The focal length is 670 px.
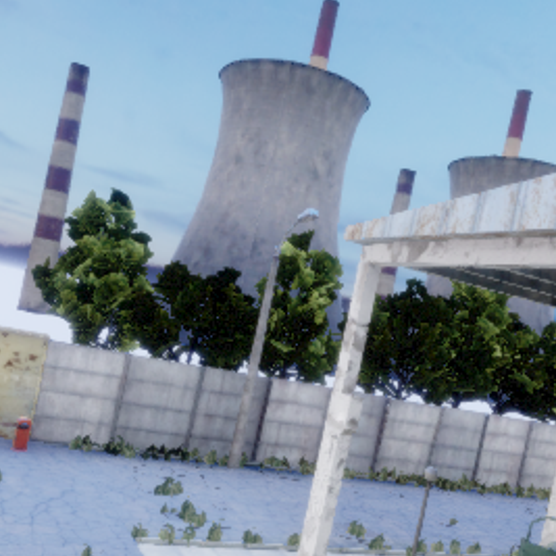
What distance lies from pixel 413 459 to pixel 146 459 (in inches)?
517

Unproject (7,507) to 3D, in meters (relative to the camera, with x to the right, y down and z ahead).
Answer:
(-6.96, 5.94, 16.36)

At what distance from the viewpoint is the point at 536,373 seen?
38958 mm

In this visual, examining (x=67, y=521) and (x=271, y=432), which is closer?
(x=67, y=521)

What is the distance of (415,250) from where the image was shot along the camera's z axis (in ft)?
41.0

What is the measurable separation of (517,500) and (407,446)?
248 inches

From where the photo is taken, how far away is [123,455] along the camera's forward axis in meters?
24.2

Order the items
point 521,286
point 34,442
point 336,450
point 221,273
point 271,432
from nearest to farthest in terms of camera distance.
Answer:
point 336,450
point 521,286
point 34,442
point 271,432
point 221,273

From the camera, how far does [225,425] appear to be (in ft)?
87.5

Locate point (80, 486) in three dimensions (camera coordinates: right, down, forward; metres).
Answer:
(-5.99, 6.37, 19.38)

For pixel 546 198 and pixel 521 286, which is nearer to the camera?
pixel 546 198

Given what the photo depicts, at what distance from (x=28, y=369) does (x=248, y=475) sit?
361 inches

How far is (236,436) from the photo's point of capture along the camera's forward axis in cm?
2588

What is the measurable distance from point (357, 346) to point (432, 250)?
2.75 meters

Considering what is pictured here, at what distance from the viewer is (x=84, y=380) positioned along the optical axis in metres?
24.3

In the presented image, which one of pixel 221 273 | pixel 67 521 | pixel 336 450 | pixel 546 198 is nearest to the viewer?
pixel 546 198

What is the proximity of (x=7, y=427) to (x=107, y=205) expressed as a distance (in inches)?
685

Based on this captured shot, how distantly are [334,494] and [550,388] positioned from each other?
1217 inches

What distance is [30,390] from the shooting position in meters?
23.5

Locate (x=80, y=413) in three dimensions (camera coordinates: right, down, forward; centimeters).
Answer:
(-741, 517, 2424)

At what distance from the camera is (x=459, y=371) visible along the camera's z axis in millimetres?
33275

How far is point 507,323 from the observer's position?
3591 centimetres

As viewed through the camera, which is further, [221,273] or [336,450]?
[221,273]
